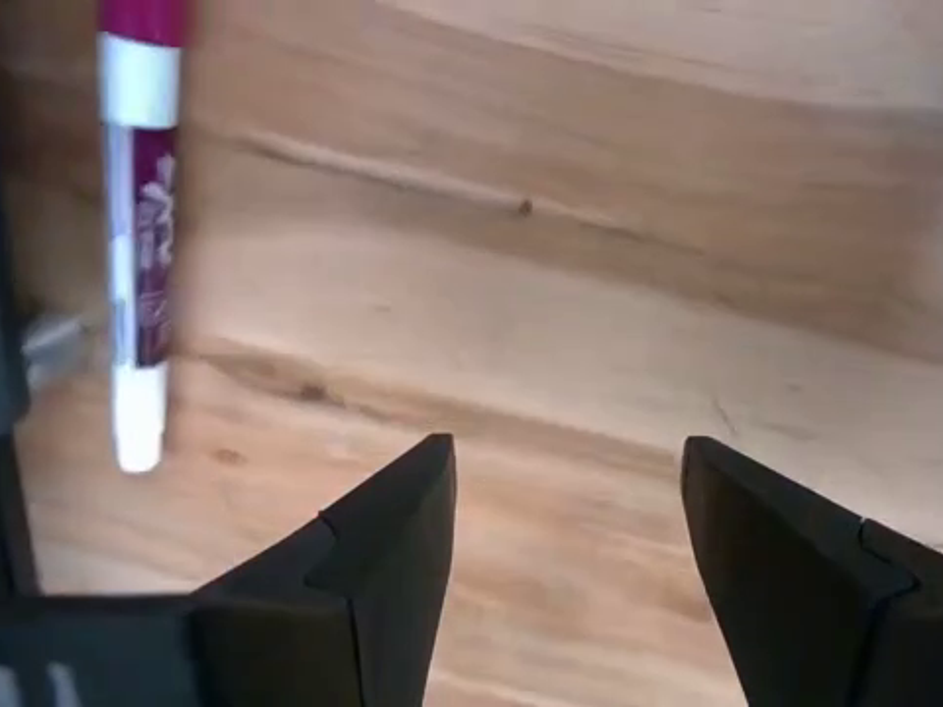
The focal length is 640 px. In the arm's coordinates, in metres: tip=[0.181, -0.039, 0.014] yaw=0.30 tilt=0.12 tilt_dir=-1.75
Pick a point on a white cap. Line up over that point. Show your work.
White cap: at (138, 409)
Spot straight below the gripper: (578, 407)
Offset right in the picture ≈ -0.093 m
Offset up in the picture ≈ -0.004 m
Picture right, in the arm's axes = (cos(yaw), sin(yaw)) = (cos(0.30), sin(0.30)) = (0.955, 0.296)
Picture up, in the arm's axes = (-sin(yaw), cos(yaw)) = (-0.296, 0.955)
Move = offset right × picture right + offset up × picture up = -0.093 × (0.955, 0.296) + (-0.004) × (-0.296, 0.955) = (-0.088, -0.031) m
Target = tip + move = (0.181, -0.039) + (-0.088, -0.031) = (0.093, -0.070) m
Distance to move = √((-0.088)² + (-0.031)²) = 0.093 m
Lined up to begin with (within 0.02 m)? 0.093 ≥ 0.02, so no
